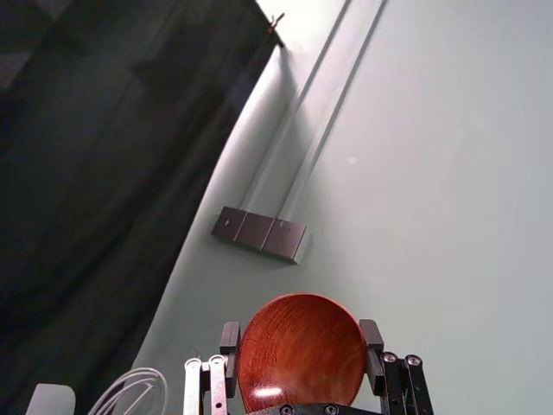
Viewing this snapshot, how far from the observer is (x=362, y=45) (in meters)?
1.010

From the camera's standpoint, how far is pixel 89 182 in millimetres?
753

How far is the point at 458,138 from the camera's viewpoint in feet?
2.469

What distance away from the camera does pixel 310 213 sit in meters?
0.831

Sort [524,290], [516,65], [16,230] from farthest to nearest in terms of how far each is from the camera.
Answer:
1. [516,65]
2. [16,230]
3. [524,290]

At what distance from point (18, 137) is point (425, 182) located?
83.2 cm

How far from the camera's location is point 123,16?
2.515 feet

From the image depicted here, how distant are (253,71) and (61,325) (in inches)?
35.23

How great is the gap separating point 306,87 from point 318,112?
0.123m

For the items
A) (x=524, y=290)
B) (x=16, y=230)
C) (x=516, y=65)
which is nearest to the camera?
(x=524, y=290)

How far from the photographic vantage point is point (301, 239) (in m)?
0.762

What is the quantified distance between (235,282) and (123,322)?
285mm

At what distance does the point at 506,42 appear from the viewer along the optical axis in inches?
31.69

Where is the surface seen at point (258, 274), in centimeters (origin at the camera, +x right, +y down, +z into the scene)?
(-4.1, 15.9, 81.6)

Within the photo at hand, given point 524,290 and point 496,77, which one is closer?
point 524,290

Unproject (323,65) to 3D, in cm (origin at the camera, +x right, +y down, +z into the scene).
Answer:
(14.9, -44.5, 105.4)

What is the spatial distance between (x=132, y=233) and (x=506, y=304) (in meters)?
0.795

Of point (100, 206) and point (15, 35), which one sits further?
point (100, 206)

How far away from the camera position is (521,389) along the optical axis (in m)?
0.524

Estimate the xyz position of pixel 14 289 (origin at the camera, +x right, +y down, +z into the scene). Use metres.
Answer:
(-0.526, 0.163, 0.677)

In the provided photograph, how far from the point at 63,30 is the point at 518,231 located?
968mm

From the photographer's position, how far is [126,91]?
2.606 feet

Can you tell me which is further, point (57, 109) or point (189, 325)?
point (189, 325)
